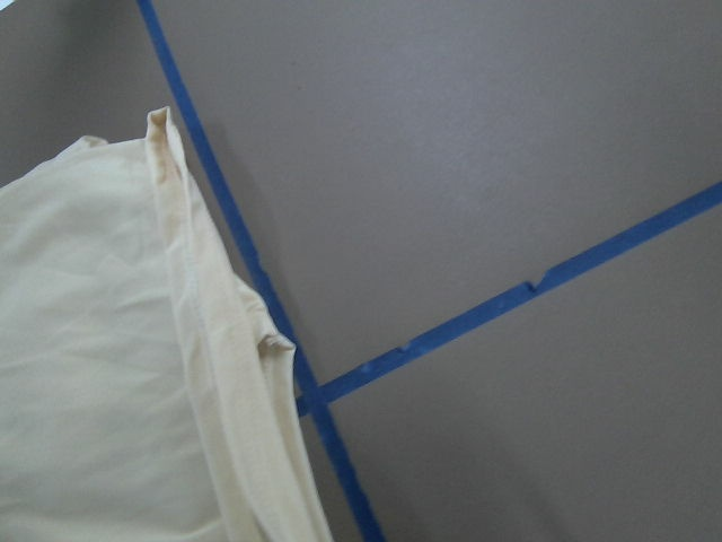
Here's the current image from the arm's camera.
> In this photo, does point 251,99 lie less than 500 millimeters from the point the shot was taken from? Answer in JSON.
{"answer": true}
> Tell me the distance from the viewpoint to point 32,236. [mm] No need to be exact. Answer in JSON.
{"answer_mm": 328}
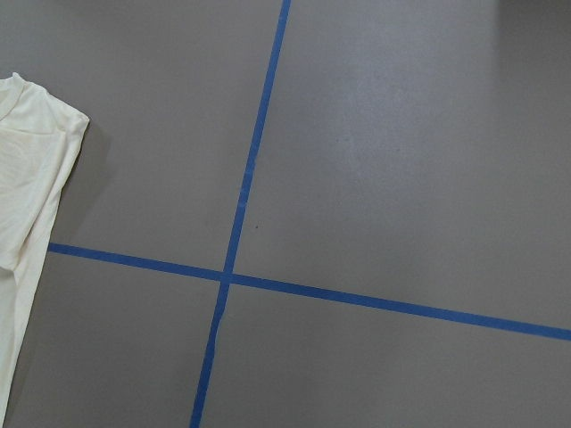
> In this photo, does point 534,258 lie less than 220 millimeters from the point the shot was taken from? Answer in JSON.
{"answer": false}
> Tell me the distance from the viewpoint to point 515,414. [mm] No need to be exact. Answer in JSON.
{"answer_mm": 377}
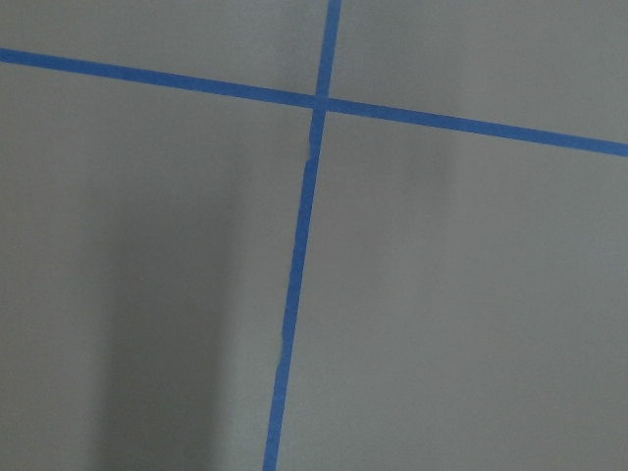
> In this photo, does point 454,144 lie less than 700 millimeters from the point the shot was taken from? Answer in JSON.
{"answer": true}
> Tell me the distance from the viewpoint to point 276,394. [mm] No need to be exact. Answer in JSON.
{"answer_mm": 347}
